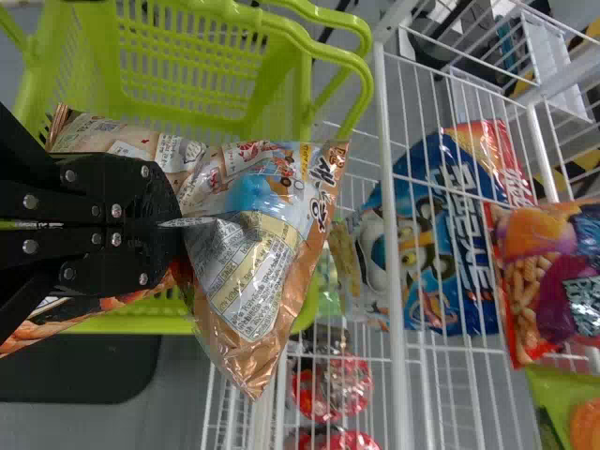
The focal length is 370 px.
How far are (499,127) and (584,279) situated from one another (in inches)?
9.98

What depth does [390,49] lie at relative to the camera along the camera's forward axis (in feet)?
6.613

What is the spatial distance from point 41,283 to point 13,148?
3.7cm

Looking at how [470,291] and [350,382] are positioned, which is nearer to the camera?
[470,291]

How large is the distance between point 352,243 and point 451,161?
0.629ft

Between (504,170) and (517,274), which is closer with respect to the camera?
(517,274)

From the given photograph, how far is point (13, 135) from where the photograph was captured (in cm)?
9.6

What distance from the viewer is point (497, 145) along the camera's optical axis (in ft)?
1.568

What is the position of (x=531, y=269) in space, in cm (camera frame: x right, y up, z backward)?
(21.3, -4.4, -34.3)

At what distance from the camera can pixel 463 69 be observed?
7.331 feet

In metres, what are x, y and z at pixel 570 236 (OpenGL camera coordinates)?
(0.236, -0.012, -0.325)

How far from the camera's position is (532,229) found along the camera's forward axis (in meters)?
0.353

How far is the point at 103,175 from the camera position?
12.3 centimetres

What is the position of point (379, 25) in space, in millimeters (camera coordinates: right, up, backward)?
(85, 225, -417)

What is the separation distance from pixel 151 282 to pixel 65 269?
49 millimetres

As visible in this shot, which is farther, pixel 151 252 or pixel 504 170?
pixel 504 170

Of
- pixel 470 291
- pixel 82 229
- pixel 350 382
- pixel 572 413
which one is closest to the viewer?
pixel 82 229

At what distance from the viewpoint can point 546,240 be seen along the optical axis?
33.9cm

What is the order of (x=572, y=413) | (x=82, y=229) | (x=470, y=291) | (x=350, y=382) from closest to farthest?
(x=82, y=229) < (x=572, y=413) < (x=470, y=291) < (x=350, y=382)

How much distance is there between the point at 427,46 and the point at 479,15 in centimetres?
84.0

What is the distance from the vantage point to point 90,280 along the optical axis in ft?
0.386

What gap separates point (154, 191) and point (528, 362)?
1.160 feet

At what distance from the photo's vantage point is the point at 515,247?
362 mm
